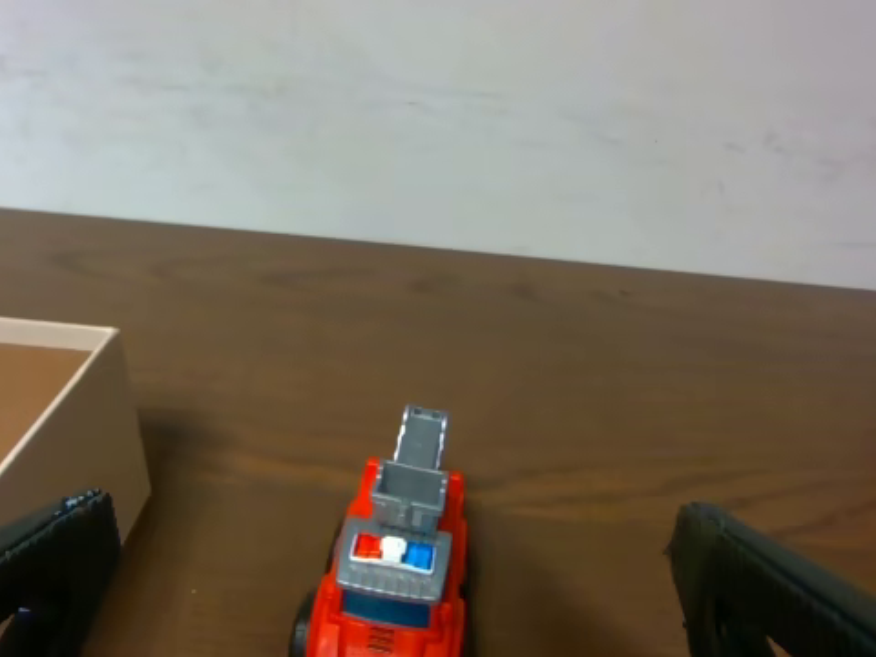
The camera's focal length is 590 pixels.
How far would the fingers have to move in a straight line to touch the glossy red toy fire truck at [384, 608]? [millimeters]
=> Something like 133 millimeters.
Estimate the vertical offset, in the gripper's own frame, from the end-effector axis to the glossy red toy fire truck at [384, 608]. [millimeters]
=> Move 108 millimeters down.
